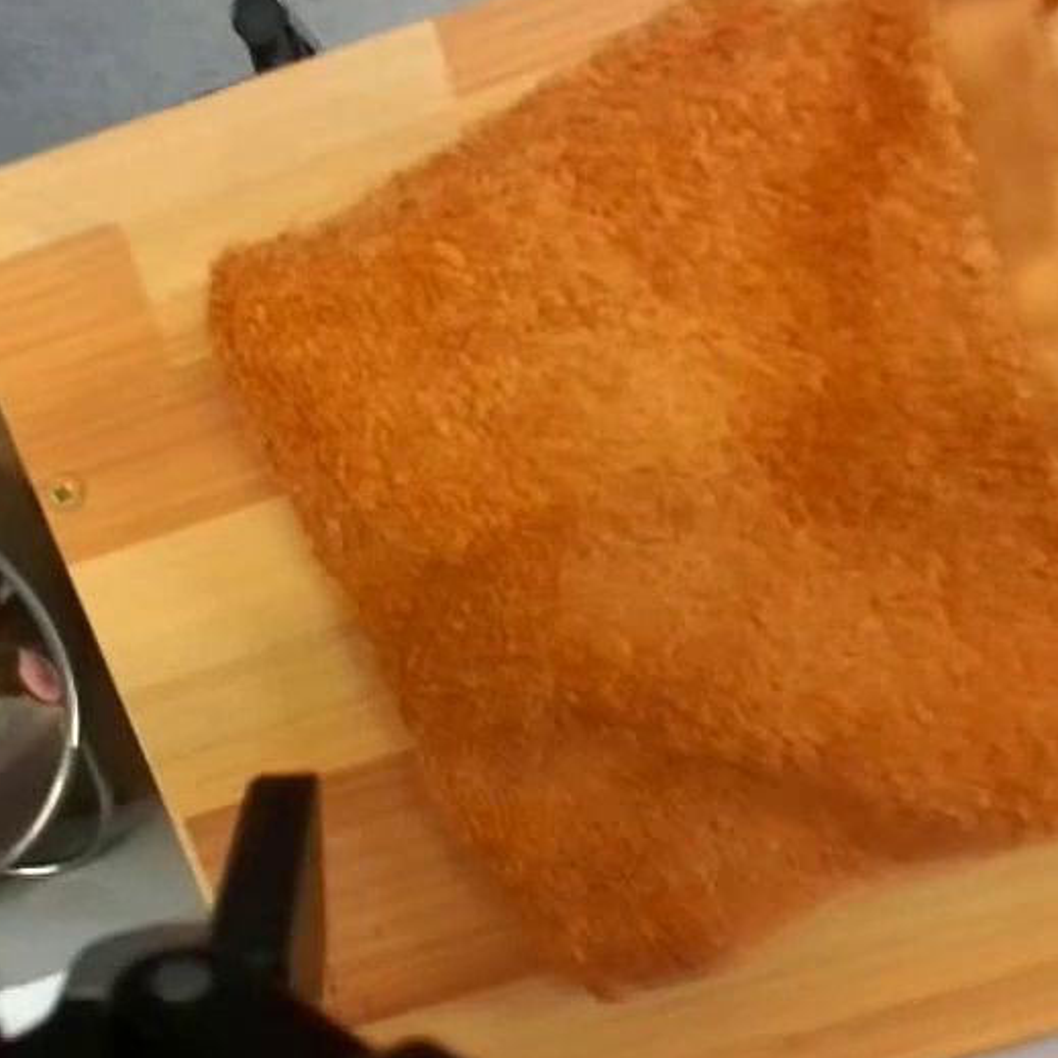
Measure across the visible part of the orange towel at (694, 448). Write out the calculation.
Actual span ≈ 16.8 cm
Opposite edges: (553, 76), (857, 878)
Span in the image = √((857 − 553)² + (878 − 76)²) = 858 px
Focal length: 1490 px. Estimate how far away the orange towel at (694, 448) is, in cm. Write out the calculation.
Depth = focal length × actual span ÷ span in the image = 1490 × 16.8 ÷ 858 = 29.2 cm
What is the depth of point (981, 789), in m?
0.295
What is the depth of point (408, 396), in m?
0.272
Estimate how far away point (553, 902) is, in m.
0.310
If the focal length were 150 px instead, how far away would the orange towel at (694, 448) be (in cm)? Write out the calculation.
Depth = focal length × actual span ÷ span in the image = 150 × 16.8 ÷ 858 = 2.9 cm
